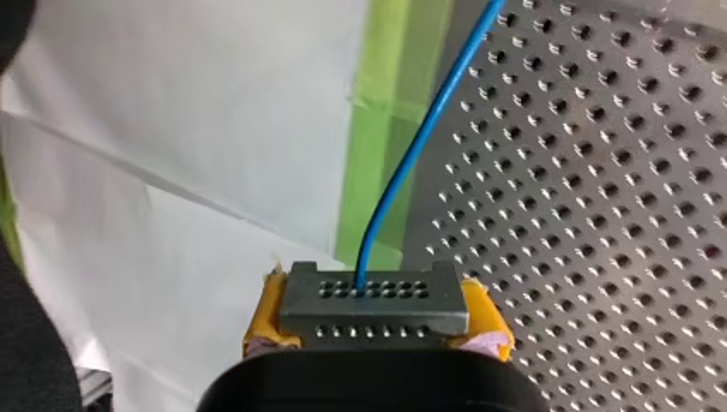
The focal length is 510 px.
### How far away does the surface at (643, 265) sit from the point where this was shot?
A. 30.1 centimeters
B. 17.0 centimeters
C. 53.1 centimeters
A

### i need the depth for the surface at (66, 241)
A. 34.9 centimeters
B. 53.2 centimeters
B

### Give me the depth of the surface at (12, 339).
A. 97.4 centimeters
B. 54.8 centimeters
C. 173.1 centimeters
B

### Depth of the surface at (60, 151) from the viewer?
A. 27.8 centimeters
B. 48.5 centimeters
B

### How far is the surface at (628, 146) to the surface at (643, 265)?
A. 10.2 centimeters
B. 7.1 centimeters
B

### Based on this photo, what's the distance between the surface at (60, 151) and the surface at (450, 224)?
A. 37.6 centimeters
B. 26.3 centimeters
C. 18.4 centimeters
A

